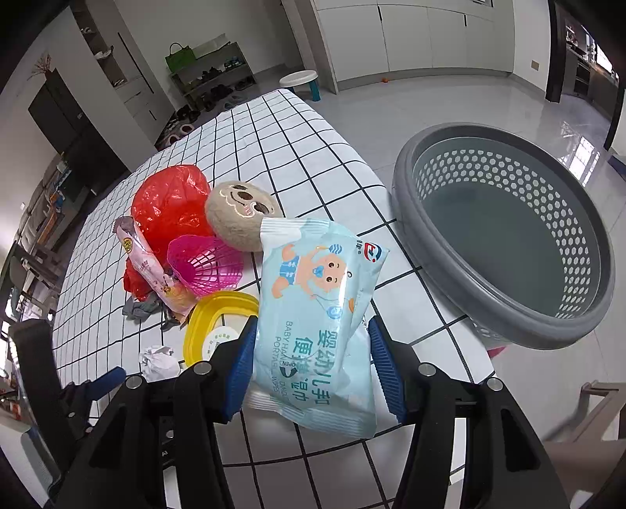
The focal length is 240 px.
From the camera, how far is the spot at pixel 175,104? 204.5 cm
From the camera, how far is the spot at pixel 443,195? 28.8 cm
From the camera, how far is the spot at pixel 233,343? 9.1 cm
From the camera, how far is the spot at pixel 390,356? 8.4 cm
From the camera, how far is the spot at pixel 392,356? 8.4 cm
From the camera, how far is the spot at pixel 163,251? 21.4 cm
